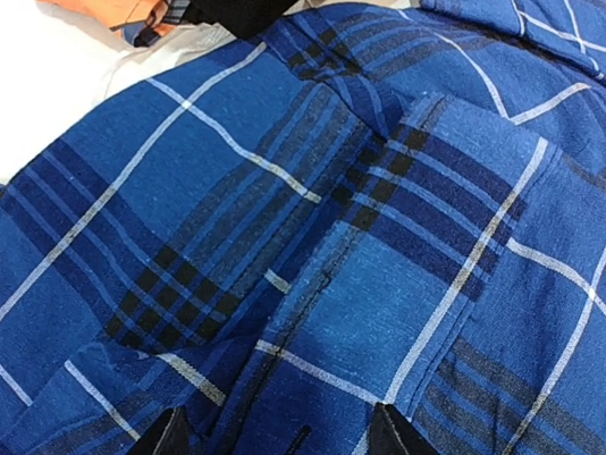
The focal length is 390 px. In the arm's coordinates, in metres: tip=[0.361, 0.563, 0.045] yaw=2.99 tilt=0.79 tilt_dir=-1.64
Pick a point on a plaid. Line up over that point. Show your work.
Plaid: at (341, 241)
Where the gripper would land: (282, 420)
Error right in the image ≈ 0.020 m
Error up in the image ≈ 0.054 m
Image right, in the arm's axes = (cos(yaw), sin(yaw)) = (cos(2.99), sin(2.99)) = (-0.989, 0.151)
Image up, in the arm's axes = (-sin(yaw), cos(yaw)) = (-0.151, -0.989)
Move = error right × image right + error up × image up = 0.020 × (-0.989, 0.151) + 0.054 × (-0.151, -0.989) = (-0.028, -0.050) m
Goal = tip + move = (0.361, 0.563) + (-0.028, -0.050) = (0.333, 0.513) m
Distance to move = √((-0.028)² + (-0.050)²) = 0.057 m
Lined up before the move (within 0.02 m)? 0.057 ≥ 0.02, so no
